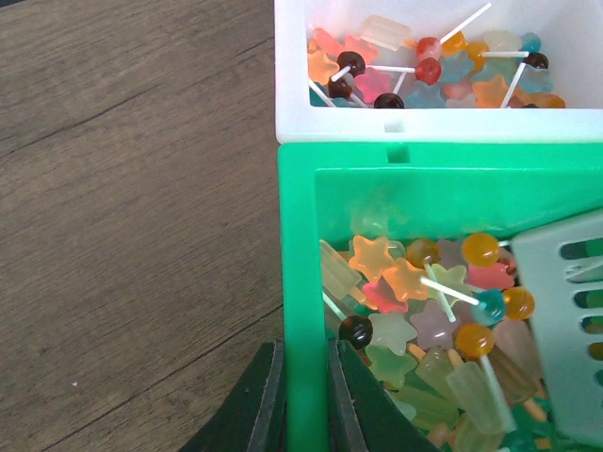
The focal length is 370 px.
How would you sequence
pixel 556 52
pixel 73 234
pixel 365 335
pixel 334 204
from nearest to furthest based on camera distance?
pixel 334 204
pixel 365 335
pixel 73 234
pixel 556 52

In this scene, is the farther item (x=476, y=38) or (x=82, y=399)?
(x=476, y=38)

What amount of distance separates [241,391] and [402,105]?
169mm

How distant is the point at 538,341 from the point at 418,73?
0.145m

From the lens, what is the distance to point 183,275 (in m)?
0.171

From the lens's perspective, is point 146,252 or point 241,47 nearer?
point 146,252

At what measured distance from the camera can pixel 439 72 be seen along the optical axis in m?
0.200

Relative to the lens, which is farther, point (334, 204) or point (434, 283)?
point (434, 283)

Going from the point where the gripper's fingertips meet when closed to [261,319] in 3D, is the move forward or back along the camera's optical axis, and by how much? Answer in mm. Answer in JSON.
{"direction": "forward", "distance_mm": 73}

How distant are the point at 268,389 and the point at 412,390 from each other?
4.20 inches

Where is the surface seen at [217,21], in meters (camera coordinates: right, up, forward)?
(-0.052, 0.123, 0.216)

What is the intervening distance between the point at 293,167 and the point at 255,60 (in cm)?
13.4

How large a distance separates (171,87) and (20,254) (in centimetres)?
11.1

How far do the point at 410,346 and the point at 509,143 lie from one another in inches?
3.55

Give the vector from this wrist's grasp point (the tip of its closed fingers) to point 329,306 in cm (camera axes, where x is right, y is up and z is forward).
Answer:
(1.0, 0.2, 6.2)

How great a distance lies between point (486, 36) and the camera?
0.206 meters

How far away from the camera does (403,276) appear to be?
0.160m

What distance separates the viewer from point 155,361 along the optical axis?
0.524ft

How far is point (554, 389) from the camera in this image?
0.152 m

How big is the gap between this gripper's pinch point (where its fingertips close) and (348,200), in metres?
0.055

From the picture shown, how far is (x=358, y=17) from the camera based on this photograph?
7.83 inches

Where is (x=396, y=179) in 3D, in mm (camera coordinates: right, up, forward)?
(28, 15, 112)

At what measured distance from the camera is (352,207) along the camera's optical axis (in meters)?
0.131

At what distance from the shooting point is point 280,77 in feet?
0.370

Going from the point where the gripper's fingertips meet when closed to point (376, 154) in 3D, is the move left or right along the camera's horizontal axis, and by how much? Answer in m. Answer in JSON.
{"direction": "right", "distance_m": 0.020}

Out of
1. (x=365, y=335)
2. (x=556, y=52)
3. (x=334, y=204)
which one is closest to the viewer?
(x=334, y=204)

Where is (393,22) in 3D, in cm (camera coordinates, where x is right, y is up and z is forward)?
(4.9, 11.5, 20.2)
